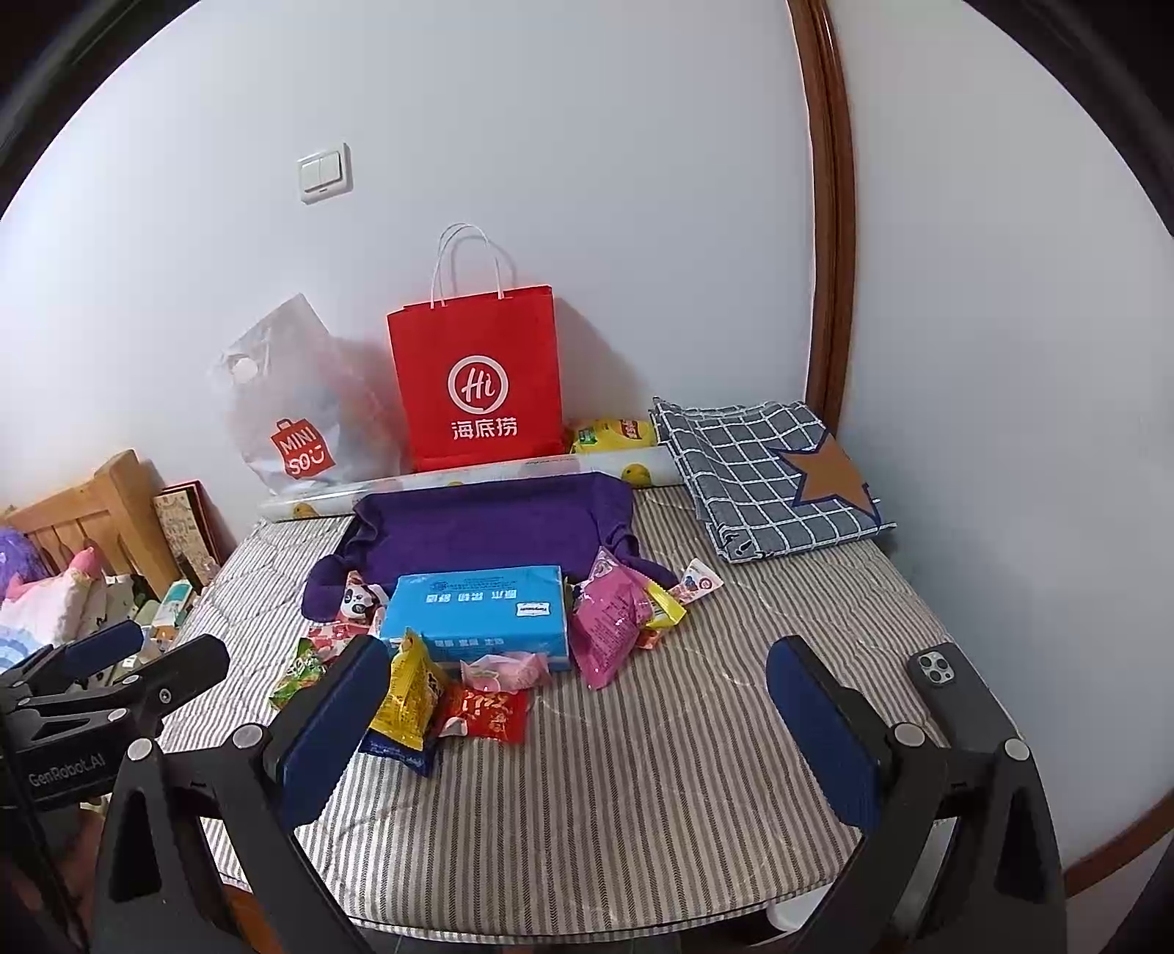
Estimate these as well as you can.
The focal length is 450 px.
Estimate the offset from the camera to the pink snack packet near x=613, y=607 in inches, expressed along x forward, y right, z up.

[14.2, 1.1, -3.1]

